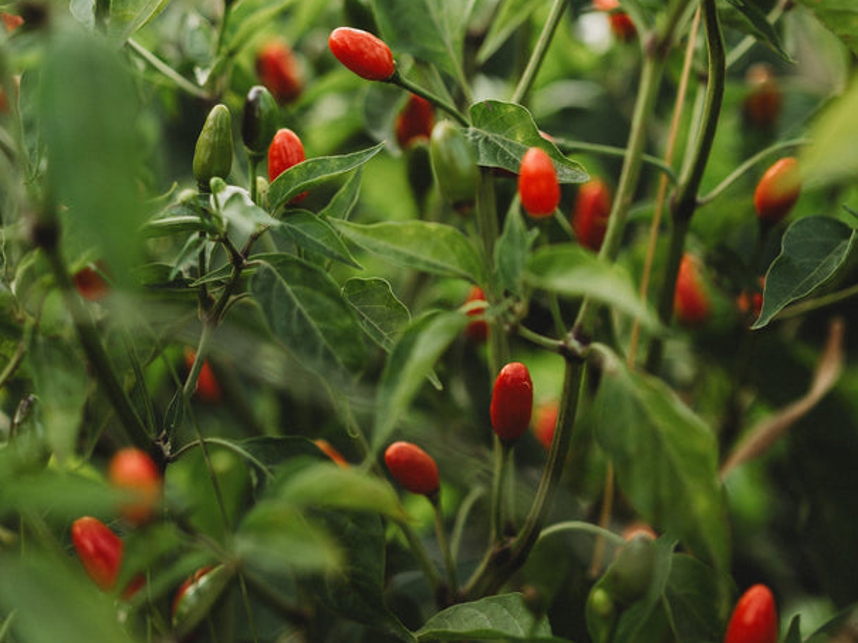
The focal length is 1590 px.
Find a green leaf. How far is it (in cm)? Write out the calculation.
Pixel: (93, 144)
Endpoints: (73, 27), (118, 277)
Apparent size = sqrt((118 - 73)^2 + (277 - 27)^2) = 254 px
Actual size: about 4.6 cm
Distance = focal length * actual size / apparent size = 1590 * 4.6 / 254 = 28.8 cm
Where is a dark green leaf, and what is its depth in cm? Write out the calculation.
Pixel: (664, 459)
Endpoints: (607, 356), (726, 567)
Apparent size = sqrt((726 - 607)^2 + (567 - 356)^2) = 242 px
Actual size: about 4.9 cm
Distance = focal length * actual size / apparent size = 1590 * 4.9 / 242 = 32.2 cm
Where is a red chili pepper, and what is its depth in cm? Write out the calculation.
Pixel: (512, 402)
Endpoints: (507, 443), (516, 362)
Apparent size = sqrt((516 - 507)^2 + (443 - 362)^2) = 81 px
Actual size: about 2.0 cm
Distance = focal length * actual size / apparent size = 1590 * 2.0 / 81 = 39.3 cm
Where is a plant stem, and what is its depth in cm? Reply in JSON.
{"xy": [540, 47], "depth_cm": 42.9}
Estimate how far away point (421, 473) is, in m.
0.418
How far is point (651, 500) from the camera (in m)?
0.322
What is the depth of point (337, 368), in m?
0.360
